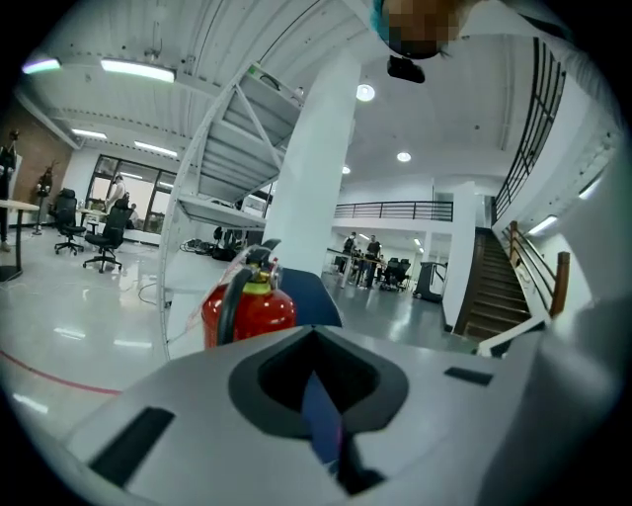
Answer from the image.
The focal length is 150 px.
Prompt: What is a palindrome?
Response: A palindrome is a word or phrase that reads the same forwards and backwards, such as "level".

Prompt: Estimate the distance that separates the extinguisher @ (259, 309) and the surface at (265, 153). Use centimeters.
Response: 95 cm

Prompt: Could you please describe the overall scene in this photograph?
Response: The photograph shows a spacious, bright indoor workspace with white walls, a glossy floor and ceiling lights, viewed through a wide-angle lens. A red fire extinguisher stands near a white pillar in front of a grey surface, with metal shelving beside it. Office chairs, tables and several people are visible in the background, and a staircase rises on the right.

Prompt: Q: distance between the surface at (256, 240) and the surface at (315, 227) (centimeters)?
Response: 116 cm

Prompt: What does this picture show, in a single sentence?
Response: The picture shows a wide-angle view of a large, open workspace containing a red fire extinguisher, metal shelving, a white pillar, office chairs, a staircase and several people.

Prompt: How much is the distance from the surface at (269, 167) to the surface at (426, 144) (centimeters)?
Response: 545 cm

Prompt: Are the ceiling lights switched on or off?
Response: Switched on.

